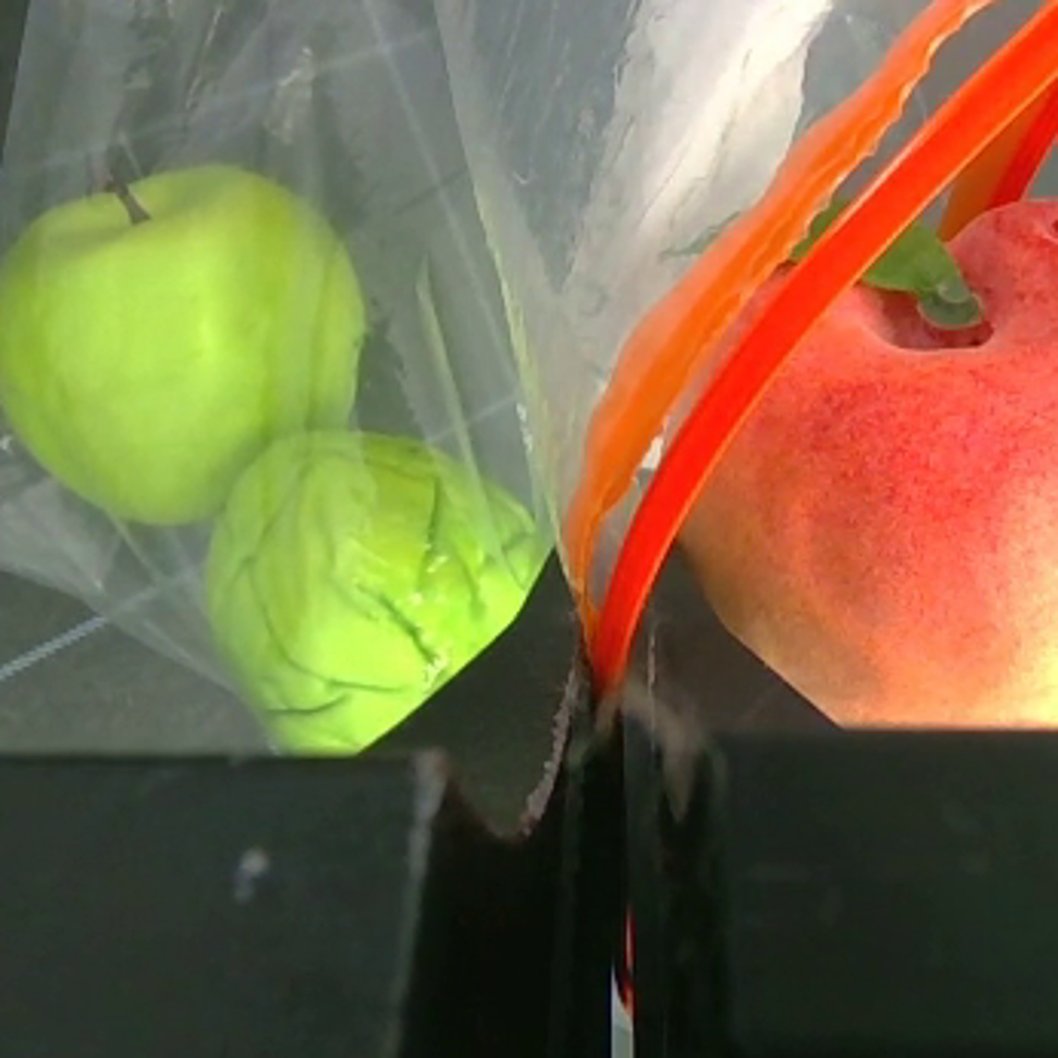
Q: What's the distance from my viewpoint to the orange-red toy fruit @ column 992, row 527? Roughly is fine.
A: 12 cm
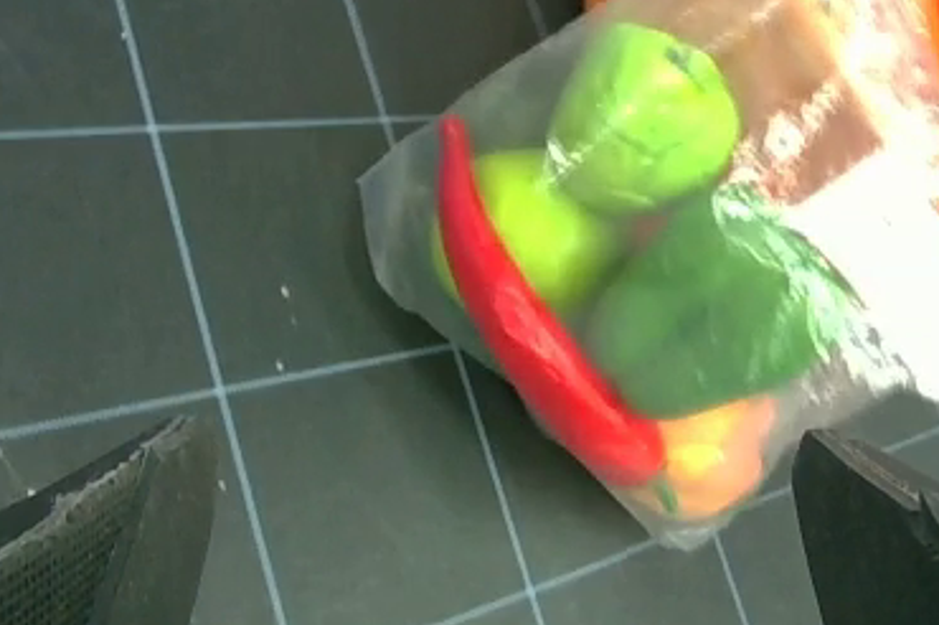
Q: What's the distance from my viewpoint to the green pepper @ column 724, row 306? Roughly is fine.
A: 34 cm
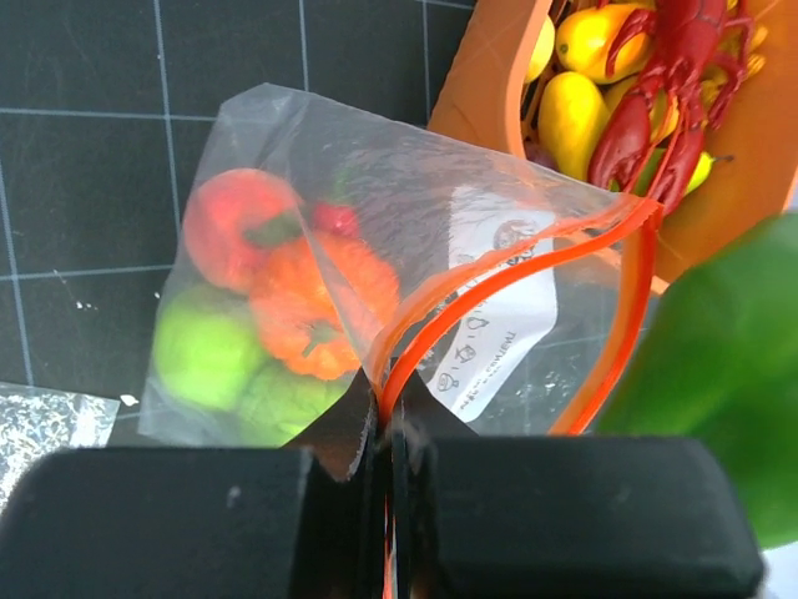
Q: What's the distance from my viewpoint to the yellow fruit @ column 571, row 117? Roughly is fine.
A: 41 cm
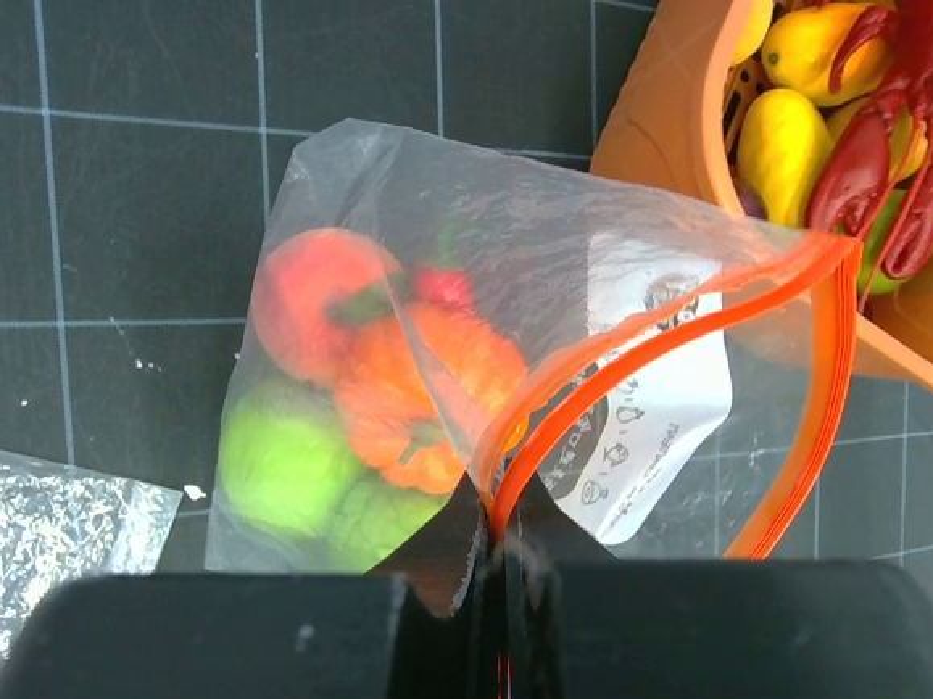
Q: What's the distance from my viewpoint to the yellow fruit @ column 785, row 140? Roughly is fine.
A: 40 cm
